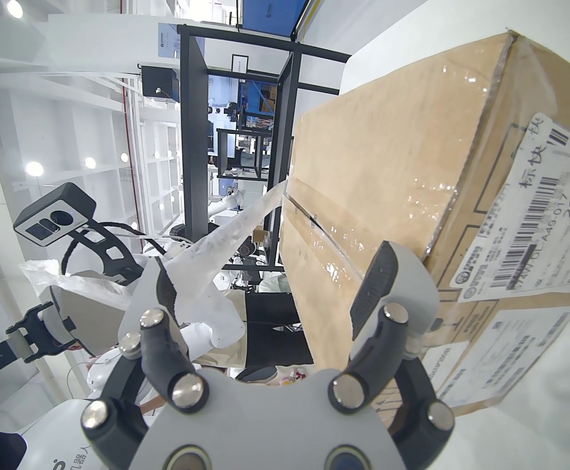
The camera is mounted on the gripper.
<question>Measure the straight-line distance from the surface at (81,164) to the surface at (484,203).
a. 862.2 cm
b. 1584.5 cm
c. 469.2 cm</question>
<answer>c</answer>
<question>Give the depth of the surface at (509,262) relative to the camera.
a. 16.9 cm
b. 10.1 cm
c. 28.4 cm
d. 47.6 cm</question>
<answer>b</answer>
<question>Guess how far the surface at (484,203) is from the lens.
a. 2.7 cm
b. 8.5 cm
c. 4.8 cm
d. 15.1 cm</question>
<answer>b</answer>
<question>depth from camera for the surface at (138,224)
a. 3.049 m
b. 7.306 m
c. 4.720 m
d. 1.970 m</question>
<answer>c</answer>
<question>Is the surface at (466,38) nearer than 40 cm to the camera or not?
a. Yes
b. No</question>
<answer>a</answer>
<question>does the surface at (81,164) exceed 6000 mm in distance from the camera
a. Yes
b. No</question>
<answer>b</answer>
